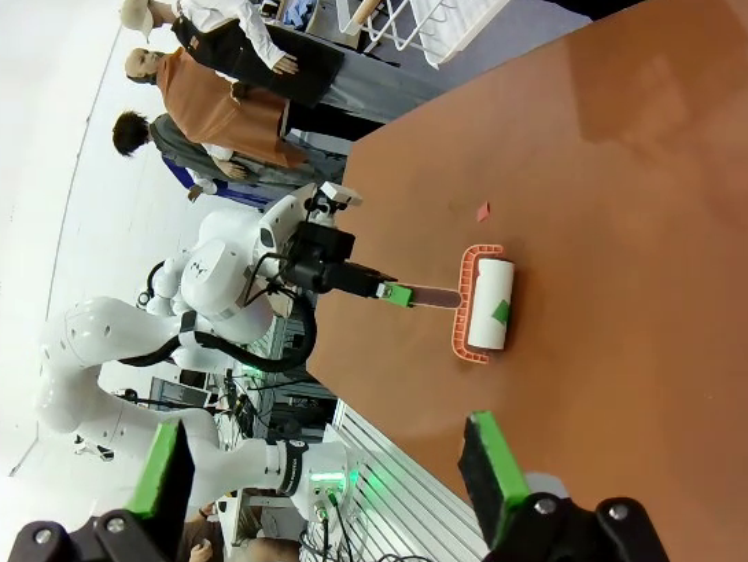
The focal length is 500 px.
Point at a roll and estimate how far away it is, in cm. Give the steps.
Pixel: (490, 305)
Edges: (484, 348), (497, 260)
Size in the image = √((497 − 484)² + (348 − 260)²) = 89 px
Real size ≈ 10.4 cm
Distance from the camera = focal length × real size ÷ size in the image = 500 × 10.4 ÷ 89 = 58.4 cm
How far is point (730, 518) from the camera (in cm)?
25.6
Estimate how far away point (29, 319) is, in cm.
322.6
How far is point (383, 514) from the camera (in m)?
0.866
